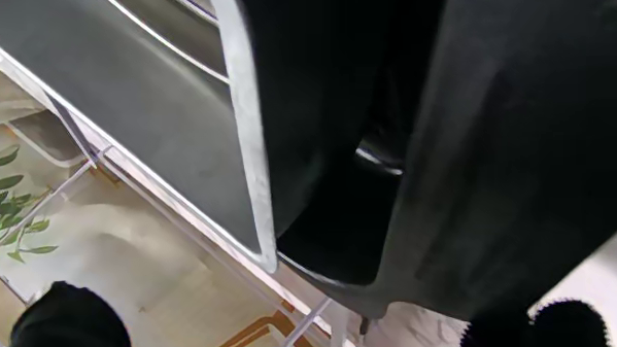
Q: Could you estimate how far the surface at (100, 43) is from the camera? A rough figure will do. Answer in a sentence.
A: It's 26 cm away.
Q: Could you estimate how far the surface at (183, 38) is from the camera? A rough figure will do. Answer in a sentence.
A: It's 25 cm away.
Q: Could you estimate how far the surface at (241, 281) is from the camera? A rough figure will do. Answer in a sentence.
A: It's 89 cm away.
